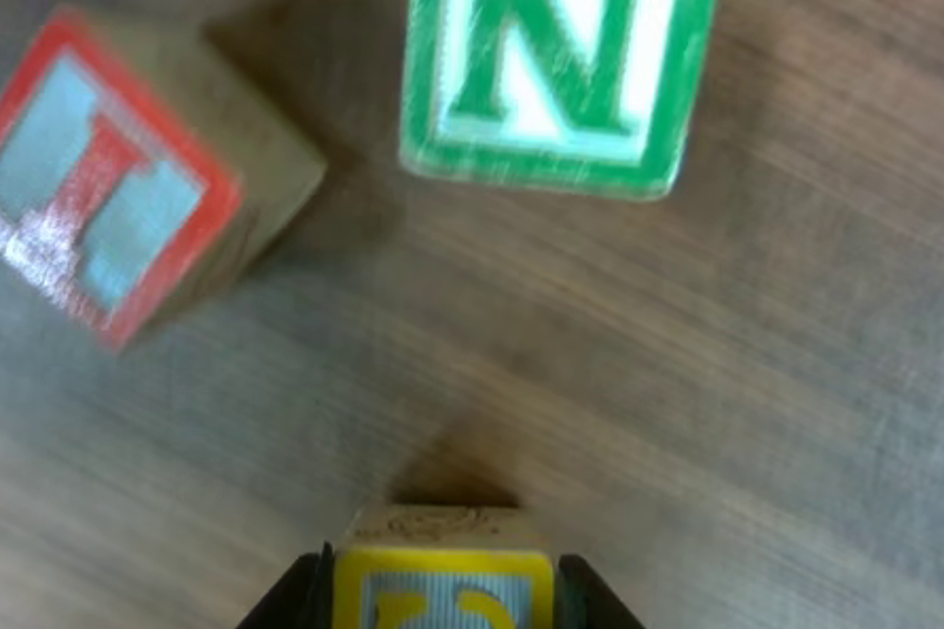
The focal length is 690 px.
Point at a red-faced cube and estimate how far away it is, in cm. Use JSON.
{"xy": [138, 172], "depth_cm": 8.1}
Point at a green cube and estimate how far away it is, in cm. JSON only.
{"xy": [557, 41], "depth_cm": 6.8}
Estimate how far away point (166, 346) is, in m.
0.122
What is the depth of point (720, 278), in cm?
10.3
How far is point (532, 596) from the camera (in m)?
0.086
